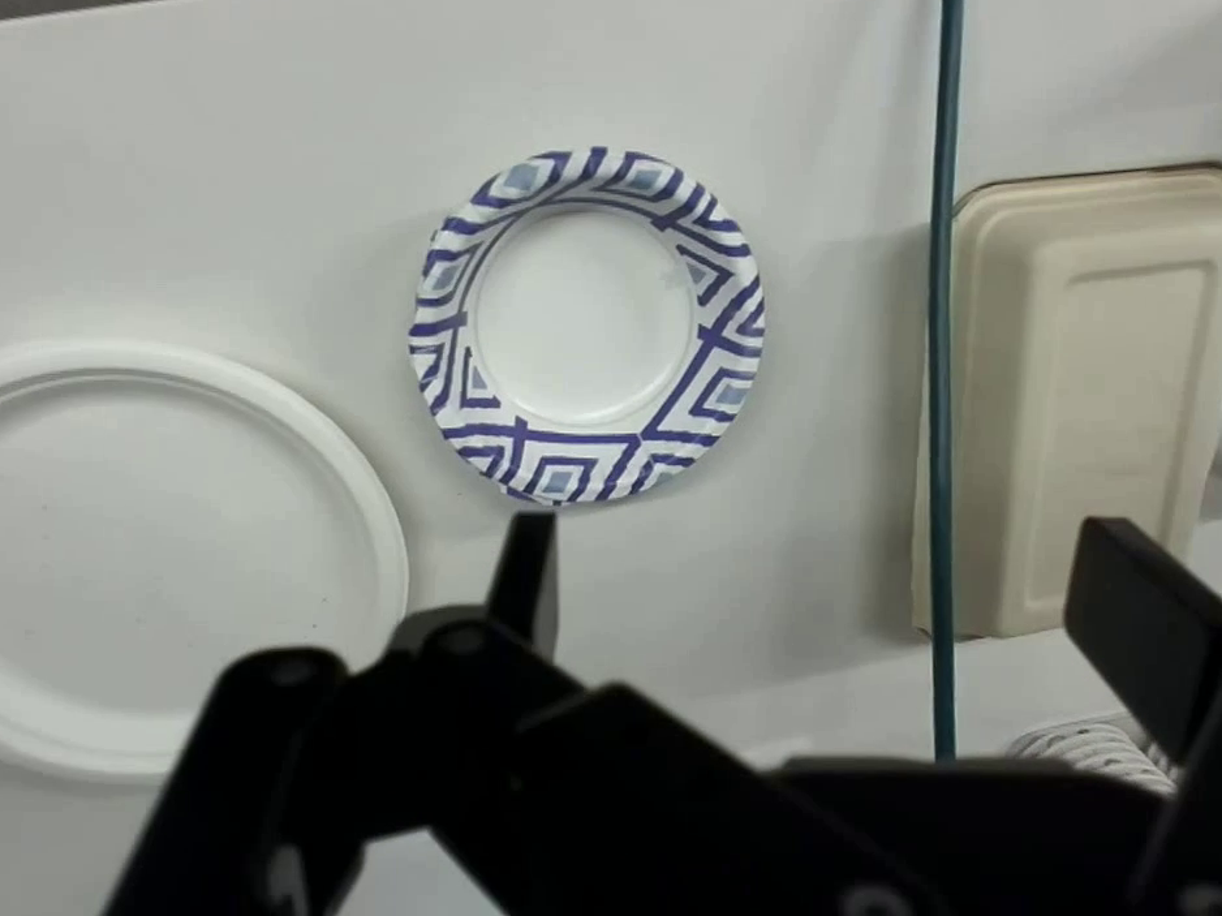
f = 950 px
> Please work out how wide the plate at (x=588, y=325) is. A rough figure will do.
6 inches
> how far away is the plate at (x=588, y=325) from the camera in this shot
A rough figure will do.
17 inches
